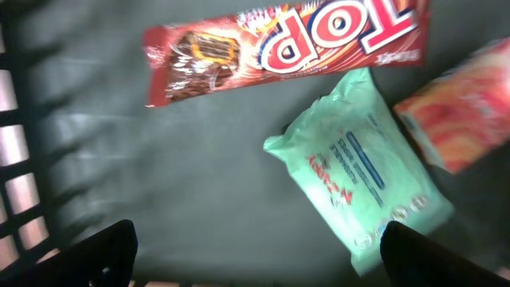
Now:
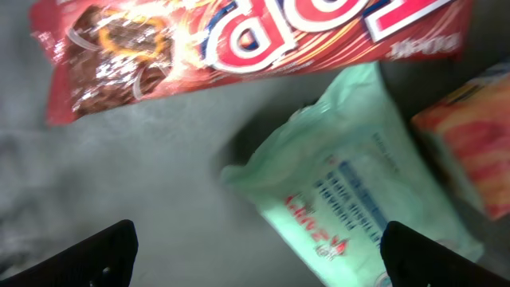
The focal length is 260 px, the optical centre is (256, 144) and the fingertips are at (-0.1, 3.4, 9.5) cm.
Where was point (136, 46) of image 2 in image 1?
[217, 55]
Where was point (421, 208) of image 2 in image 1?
[403, 168]
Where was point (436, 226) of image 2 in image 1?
[414, 183]
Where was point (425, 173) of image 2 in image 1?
[404, 143]
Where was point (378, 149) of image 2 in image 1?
[372, 124]
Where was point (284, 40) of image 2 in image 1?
[311, 52]
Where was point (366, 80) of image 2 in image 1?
[362, 79]
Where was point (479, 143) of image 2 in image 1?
[436, 118]
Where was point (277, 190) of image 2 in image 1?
[304, 151]
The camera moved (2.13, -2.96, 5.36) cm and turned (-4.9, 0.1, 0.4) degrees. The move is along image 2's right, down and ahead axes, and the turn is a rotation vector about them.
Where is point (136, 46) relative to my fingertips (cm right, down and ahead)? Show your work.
Same point in image 1: (217, 55)
Lens distortion: small
With the camera's turn undone = (217, 55) rotated by (4.9, -0.1, -0.4) degrees = (214, 30)
Shift in x = 214 - 136 = 78 px
Pixels from centre = 214 - 256 = -42 px
Depth = (focal length * move right - pixels from centre * move ahead) / shift = (260 * 2.13 - (-42) * 5.36) / 78 = (553.8 - (-225.12)) / 78 = 778.92 / 78 = 10.0 cm
Right of the camera = (x - centre x) * depth / focal length = (136 - 256) * 10.0 / 260 = -4.6 cm
Down from the camera = (y - centre y) * depth / focal length = (46 - 144) * 10.0 / 260 = -3.8 cm
From the fingertips = (right, down, depth) - fingertips = (-4.6, -3.8, 10.0) - (-0.1, 3.4, 9.5) = (-4.5, -7.2, 0.5) cm
Is that point where the fingertips would close? no
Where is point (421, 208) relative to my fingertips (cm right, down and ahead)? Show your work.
Same point in image 1: (403, 168)
Lens distortion: small
With the camera's turn undone = (403, 168) rotated by (4.9, -0.1, -0.4) degrees = (402, 145)
Shift in y = 145 - 208 = -63 px
Pixels from centre = 145 - 144 = 1 px
Depth = (focal length * move down - pixels from centre * move ahead) / shift = (260 * (-2.96) - 1 * 5.36) / (-63) = (-769.6 - 5.36) / (-63) = -774.96 / (-63) = 12.3 cm
Right of the camera = (x - centre x) * depth / focal length = (421 - 256) * 12.3 / 260 = 7.8 cm
Down from the camera = (y - centre y) * depth / focal length = (208 - 144) * 12.3 / 260 = 3.0 cm
From the fingertips = (right, down, depth) - fingertips = (7.8, 3.0, 12.3) - (-0.1, 3.4, 9.5) = (7.9, -0.4, 2.8) cm
Is that point where the fingertips would close? no
